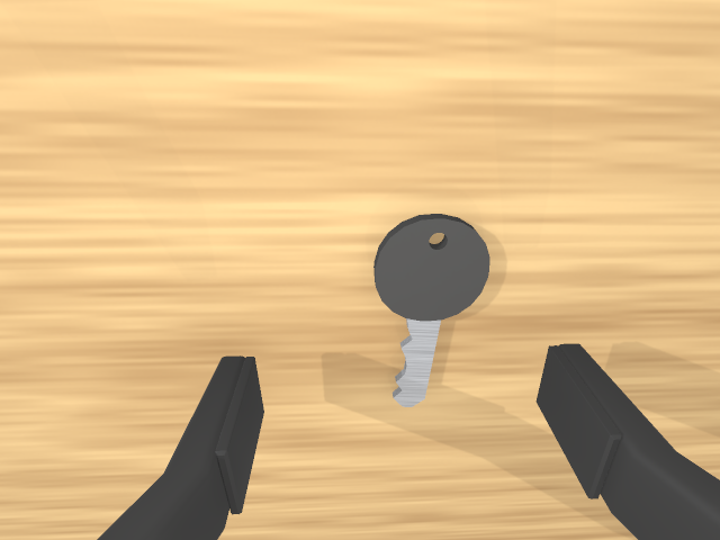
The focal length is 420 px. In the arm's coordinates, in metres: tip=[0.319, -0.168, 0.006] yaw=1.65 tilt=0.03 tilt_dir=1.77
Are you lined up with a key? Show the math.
Key: at (428, 287)
Where the gripper would land: (393, 341)
Offset right in the picture ≈ 0.007 m
Offset up in the picture ≈ 0.017 m
Picture right, in the arm's axes = (cos(yaw), sin(yaw)) = (cos(1.65), sin(1.65)) = (-0.079, 0.997)
Picture up, in the arm's axes = (-sin(yaw), cos(yaw)) = (-0.997, -0.079)
Move = offset right · picture right + offset up · picture up = 0.007 · (-0.079, 0.997) + 0.017 · (-0.997, -0.079) = (-0.018, 0.006) m
New position = tip + move = (0.319, -0.168) + (-0.018, 0.006) = (0.301, -0.162) m
Length of the move = √((-0.018)² + 0.006²) = 0.019 m
Lined up (within 0.02 m)? 0.019 < 0.02, so yes
